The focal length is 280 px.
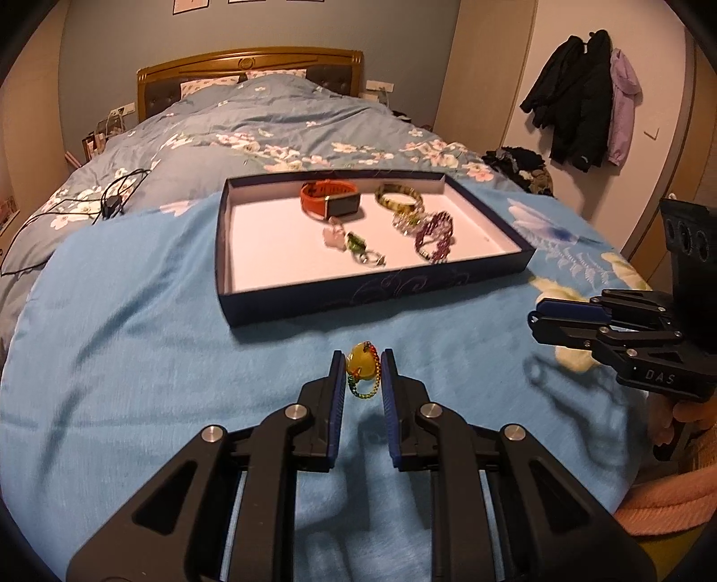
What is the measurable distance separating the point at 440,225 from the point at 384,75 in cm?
237.7

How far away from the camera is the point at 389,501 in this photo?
10.9 cm

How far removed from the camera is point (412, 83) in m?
1.97

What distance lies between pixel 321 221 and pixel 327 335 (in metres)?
0.14

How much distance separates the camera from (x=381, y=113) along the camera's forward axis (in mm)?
1166

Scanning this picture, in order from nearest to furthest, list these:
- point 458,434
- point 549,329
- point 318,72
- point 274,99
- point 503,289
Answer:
point 458,434
point 549,329
point 503,289
point 274,99
point 318,72

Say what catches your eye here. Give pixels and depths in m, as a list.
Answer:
- blue bed cover (134,340): 0.143 m
- yellow beaded charm (360,365): 0.121 m

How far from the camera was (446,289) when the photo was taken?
22.9cm

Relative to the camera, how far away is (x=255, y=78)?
4.559 ft

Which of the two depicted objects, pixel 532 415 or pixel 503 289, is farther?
pixel 503 289

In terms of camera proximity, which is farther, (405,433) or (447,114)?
(447,114)

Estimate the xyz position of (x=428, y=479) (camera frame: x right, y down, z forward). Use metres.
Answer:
(0.036, 0.102, 0.119)

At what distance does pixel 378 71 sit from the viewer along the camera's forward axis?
5.950 ft

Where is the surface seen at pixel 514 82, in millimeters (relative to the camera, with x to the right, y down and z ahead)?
(1116, -1504, 1346)

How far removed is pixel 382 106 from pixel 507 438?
1.70 m

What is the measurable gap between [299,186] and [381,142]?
0.76m

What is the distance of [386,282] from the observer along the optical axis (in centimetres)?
19.5

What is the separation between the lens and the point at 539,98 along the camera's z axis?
1099mm
